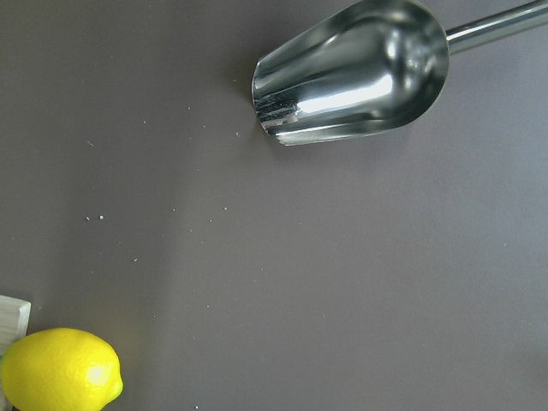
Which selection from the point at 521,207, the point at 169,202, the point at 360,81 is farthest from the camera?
the point at 521,207

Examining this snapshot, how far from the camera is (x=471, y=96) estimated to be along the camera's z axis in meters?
0.342

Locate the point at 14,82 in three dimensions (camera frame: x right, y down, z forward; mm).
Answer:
(-207, -97, 313)

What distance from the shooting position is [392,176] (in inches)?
13.59

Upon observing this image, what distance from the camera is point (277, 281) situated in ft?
1.141

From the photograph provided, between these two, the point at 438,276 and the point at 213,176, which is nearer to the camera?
the point at 213,176

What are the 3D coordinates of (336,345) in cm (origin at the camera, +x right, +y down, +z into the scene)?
(5.6, 12.8, 35.8)

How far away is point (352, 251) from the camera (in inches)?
13.77

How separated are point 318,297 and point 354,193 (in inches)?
3.82

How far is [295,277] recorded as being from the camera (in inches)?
13.72

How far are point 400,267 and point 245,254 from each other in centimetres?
13.9

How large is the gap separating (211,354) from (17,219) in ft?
0.652

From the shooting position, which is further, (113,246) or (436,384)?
(436,384)

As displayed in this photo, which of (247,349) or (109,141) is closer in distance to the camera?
(109,141)

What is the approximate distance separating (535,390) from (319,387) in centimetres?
21.1

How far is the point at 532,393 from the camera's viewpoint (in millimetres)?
378

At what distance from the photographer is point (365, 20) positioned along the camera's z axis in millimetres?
297

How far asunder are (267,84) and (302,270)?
16.0 cm

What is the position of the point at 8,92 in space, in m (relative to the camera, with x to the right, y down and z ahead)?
(-0.212, -0.089, 0.314)

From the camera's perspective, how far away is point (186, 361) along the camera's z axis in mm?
350

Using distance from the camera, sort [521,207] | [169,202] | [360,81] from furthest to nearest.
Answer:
1. [521,207]
2. [169,202]
3. [360,81]

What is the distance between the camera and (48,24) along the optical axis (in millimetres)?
310

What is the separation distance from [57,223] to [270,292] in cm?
18.8
